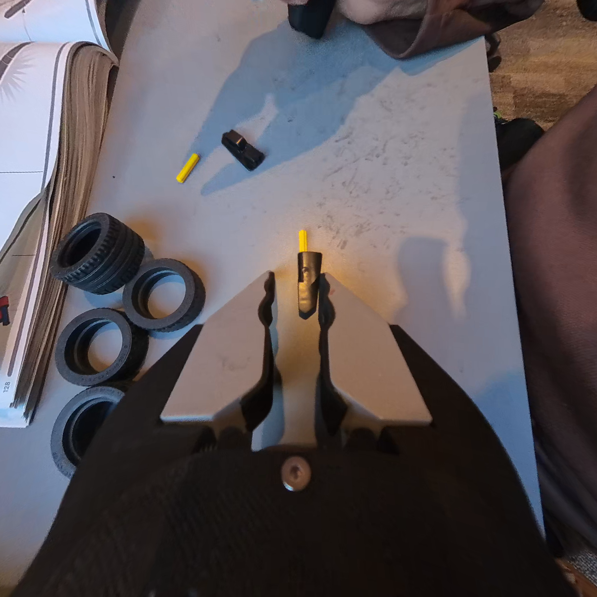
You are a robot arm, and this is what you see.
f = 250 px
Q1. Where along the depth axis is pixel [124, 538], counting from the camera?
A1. 1.6 inches

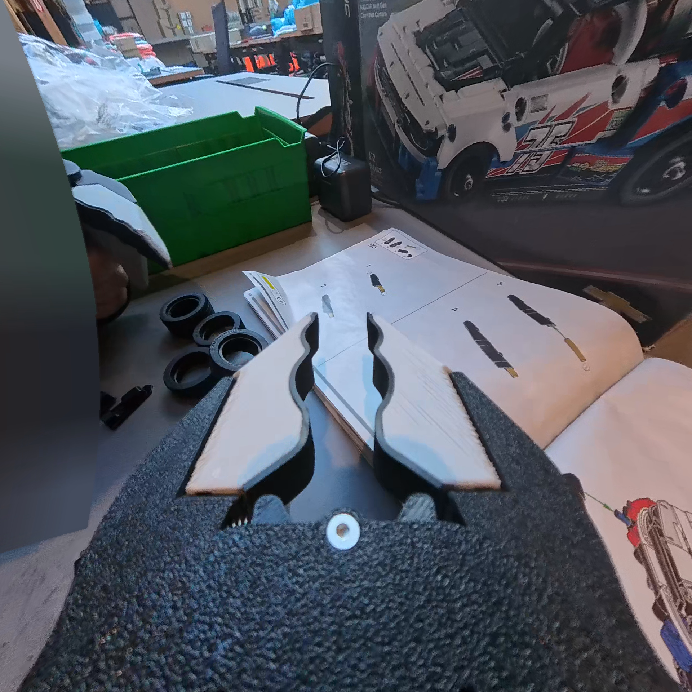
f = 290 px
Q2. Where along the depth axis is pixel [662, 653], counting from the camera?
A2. 4.0 inches

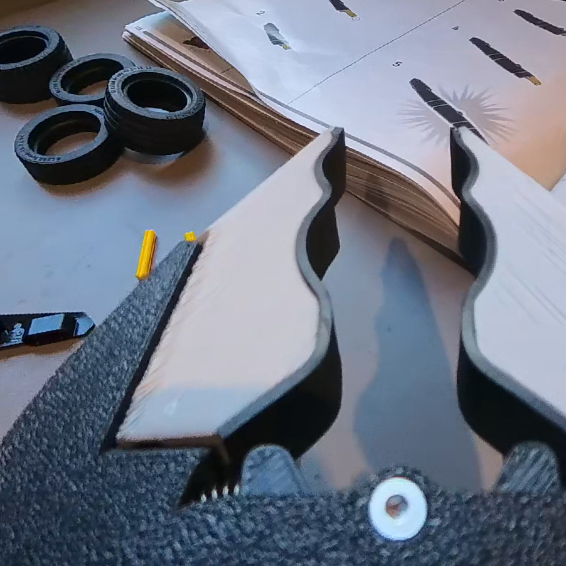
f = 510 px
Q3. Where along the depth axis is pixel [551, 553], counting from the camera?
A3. 1.9 inches

